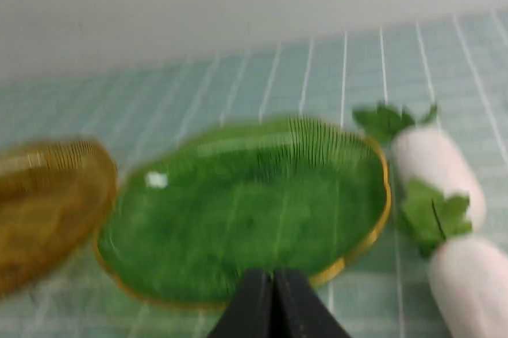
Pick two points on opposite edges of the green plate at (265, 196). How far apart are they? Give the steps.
Real span ≈ 22.3 cm
Edges: (96, 242), (387, 180)
Span in the image = √((387 − 96)² + (242 − 180)²) = 298 px
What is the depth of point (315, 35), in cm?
70.3
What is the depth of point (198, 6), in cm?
72.3
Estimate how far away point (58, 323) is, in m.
0.39
